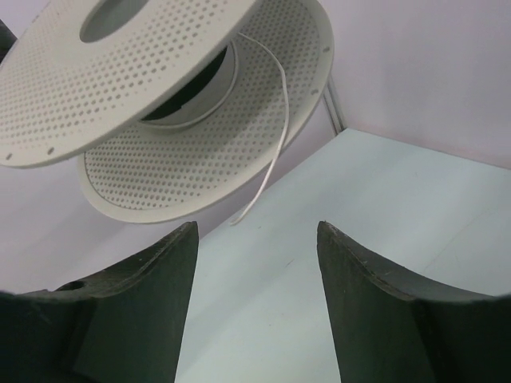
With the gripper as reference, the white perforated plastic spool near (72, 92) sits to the left.
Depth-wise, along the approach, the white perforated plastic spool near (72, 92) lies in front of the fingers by 4.2 centimetres.
